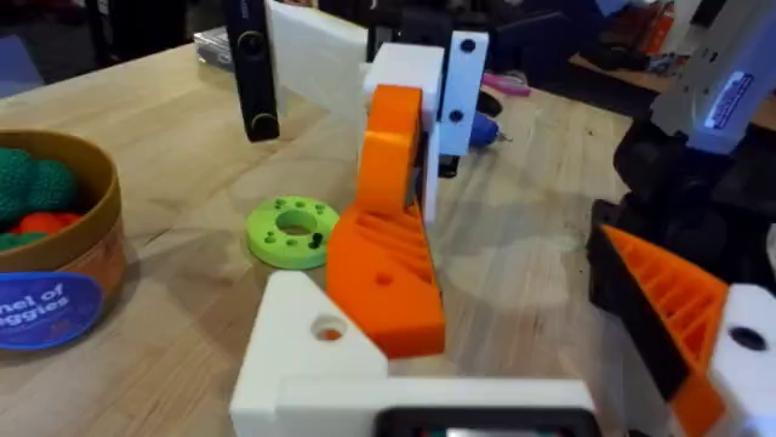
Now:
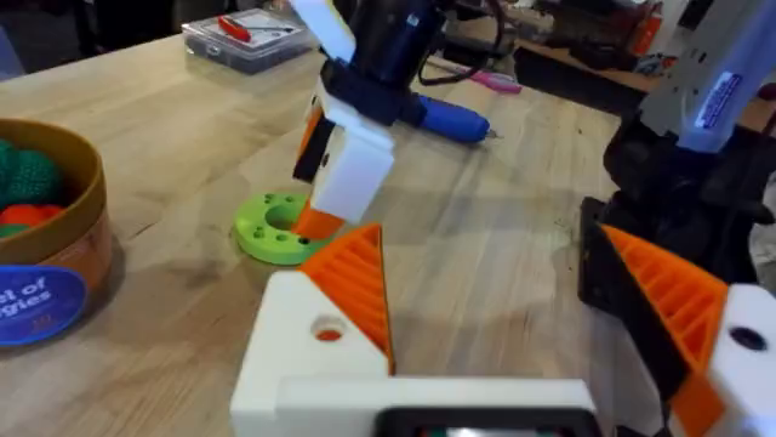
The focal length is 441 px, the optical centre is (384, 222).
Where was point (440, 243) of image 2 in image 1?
[449, 246]
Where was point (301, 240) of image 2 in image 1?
[310, 245]
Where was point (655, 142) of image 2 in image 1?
[665, 142]
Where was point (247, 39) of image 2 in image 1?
hidden
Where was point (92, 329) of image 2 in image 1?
[109, 333]
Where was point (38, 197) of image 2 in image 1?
[56, 205]
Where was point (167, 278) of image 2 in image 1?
[181, 283]
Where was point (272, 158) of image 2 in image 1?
[281, 164]
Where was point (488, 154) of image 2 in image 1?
[497, 158]
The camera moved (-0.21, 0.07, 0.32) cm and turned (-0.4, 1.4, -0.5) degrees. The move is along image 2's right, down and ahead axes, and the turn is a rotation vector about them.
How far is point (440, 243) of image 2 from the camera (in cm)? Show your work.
In image 1: (449, 246)
Lens distortion: small
With the camera's turn undone = (449, 246) rotated by (0.4, -1.4, 0.5) degrees = (438, 243)
Parallax in x = 438 - 440 = -2 px, too small to triangulate
Depth ≈ 45.4 cm
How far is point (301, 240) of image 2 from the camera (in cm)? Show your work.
In image 1: (310, 245)
Lens distortion: small
With the camera's turn undone = (310, 245) rotated by (0.4, -1.4, 0.5) degrees = (299, 241)
Parallax in x = 299 - 301 = -2 px, too small to triangulate
Depth ≈ 39.0 cm
